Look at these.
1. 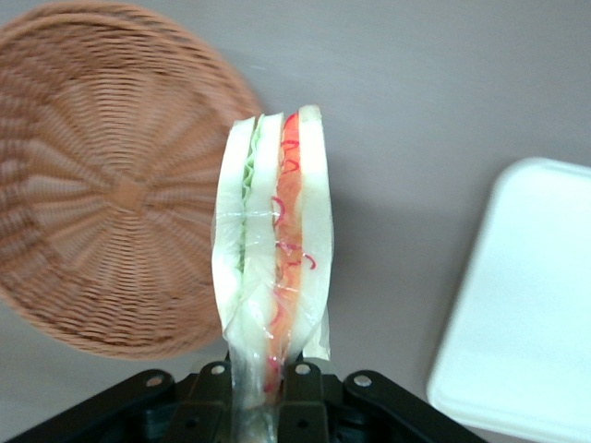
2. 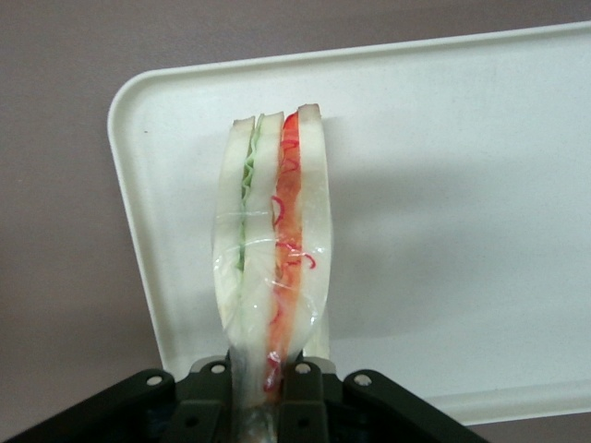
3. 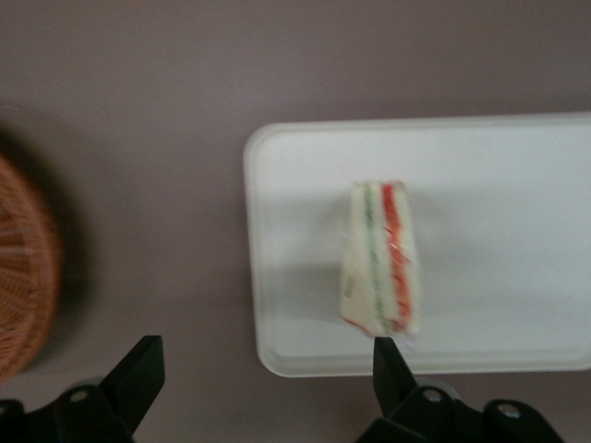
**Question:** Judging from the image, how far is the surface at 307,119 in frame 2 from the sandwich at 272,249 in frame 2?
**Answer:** about 6.4 cm

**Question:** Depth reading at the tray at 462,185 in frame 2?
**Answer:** about 23.4 cm

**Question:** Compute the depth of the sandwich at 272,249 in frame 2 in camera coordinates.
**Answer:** about 13.0 cm

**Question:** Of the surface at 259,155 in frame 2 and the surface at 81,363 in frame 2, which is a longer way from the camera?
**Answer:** the surface at 81,363 in frame 2

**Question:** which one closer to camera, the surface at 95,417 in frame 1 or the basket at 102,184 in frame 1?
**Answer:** the surface at 95,417 in frame 1

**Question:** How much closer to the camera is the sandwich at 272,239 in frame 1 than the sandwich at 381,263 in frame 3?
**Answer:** 16.3 cm

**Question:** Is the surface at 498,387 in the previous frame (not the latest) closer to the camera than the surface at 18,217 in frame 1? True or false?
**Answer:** true

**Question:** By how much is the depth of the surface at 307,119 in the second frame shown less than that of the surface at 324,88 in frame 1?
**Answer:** 15.3 cm

